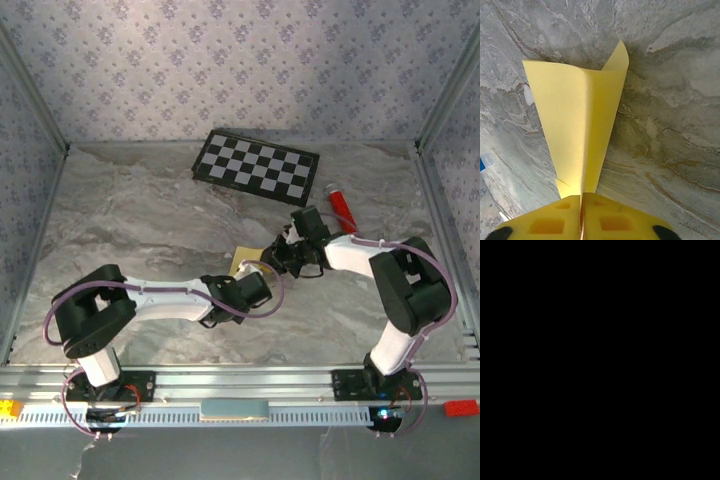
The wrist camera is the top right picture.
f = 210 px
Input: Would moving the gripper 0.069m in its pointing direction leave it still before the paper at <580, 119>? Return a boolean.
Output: False
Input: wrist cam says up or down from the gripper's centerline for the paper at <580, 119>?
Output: Up
